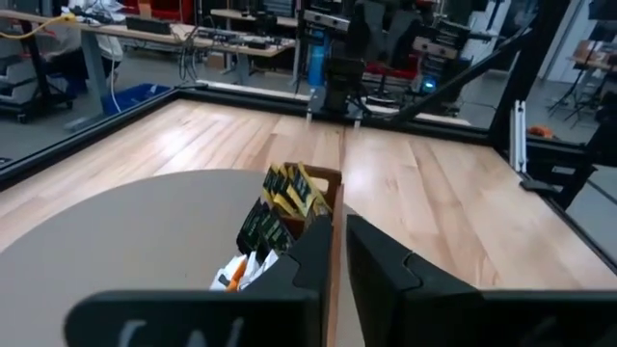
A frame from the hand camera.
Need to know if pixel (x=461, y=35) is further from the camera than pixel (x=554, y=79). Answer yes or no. No.
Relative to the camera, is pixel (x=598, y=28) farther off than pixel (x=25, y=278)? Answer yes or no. Yes.
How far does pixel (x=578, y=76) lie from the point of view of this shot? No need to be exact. The distance from the camera to pixel (x=578, y=76) is 415 cm.
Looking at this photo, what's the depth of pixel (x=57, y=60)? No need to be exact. Relative to the camera, pixel (x=57, y=60) sits at a depth of 253 cm.
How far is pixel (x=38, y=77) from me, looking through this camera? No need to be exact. Measured from the camera, pixel (x=38, y=77) is 237 cm away.
